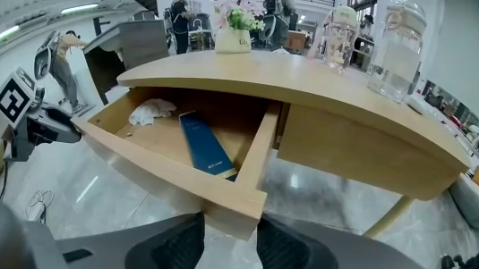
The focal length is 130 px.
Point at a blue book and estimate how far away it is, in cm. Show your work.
Location: (210, 159)
Endpoints: (192, 157), (217, 141)
Apparent span = sqrt((217 - 192)^2 + (157 - 141)^2) = 30 px
True span: about 4.3 cm
Distance = focal length * true span / apparent span = 130 * 4.3 / 30 = 18.6 cm
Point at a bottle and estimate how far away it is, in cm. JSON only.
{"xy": [334, 41], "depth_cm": 25.8}
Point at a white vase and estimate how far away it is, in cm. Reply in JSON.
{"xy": [230, 41], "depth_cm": 35.8}
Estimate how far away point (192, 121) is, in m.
0.234
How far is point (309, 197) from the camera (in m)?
0.498
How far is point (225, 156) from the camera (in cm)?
17.5
